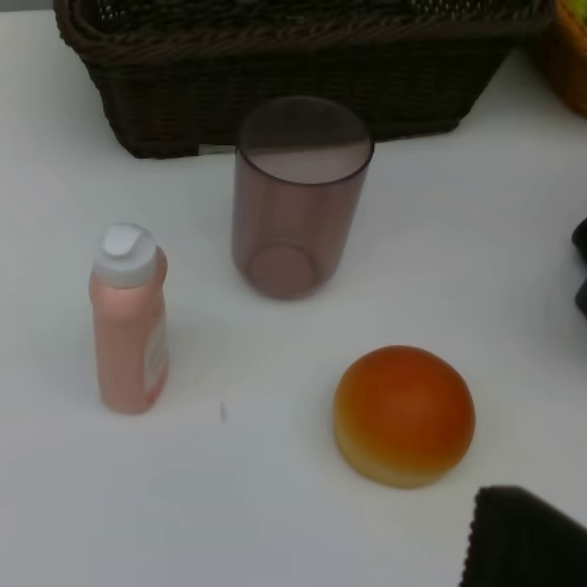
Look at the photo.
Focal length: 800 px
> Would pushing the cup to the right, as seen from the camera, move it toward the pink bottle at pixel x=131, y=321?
No
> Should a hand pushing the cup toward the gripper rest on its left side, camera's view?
No
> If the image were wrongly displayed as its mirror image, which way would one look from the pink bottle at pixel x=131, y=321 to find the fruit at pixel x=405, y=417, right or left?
Left
